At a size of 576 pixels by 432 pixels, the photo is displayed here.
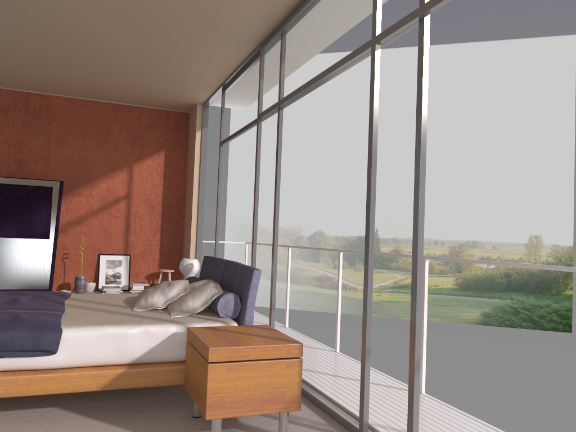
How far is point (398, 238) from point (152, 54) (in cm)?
1902

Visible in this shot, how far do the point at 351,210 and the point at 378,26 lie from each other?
21.0 meters

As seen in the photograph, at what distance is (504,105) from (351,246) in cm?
929

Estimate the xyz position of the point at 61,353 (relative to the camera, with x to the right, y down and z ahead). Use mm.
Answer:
(-1401, 851, 3086)

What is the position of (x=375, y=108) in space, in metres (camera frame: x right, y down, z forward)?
(0.53, -0.65, 3.02)

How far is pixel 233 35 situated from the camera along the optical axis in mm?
4948

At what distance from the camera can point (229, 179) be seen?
25.9m

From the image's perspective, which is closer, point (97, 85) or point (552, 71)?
point (97, 85)

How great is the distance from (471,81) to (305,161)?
841 centimetres

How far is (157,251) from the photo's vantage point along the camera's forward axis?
25.8ft

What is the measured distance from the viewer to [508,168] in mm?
21901

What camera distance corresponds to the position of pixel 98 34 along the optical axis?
505 centimetres

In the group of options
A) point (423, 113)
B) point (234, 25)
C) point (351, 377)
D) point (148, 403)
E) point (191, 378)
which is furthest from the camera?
point (234, 25)

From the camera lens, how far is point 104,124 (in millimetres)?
7624

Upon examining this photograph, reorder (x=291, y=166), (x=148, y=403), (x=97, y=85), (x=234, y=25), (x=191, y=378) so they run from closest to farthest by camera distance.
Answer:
1. (x=191, y=378)
2. (x=148, y=403)
3. (x=234, y=25)
4. (x=97, y=85)
5. (x=291, y=166)

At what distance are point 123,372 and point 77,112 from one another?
5439 mm

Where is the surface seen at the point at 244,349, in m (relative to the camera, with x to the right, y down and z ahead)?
(-0.24, 0.75, 2.78)

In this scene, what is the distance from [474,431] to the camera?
296 cm

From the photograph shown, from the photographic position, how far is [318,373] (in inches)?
161

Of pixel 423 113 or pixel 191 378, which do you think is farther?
pixel 191 378

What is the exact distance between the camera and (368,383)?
295 centimetres

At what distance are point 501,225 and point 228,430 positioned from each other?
69.6 ft

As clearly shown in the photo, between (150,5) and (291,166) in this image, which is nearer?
(150,5)
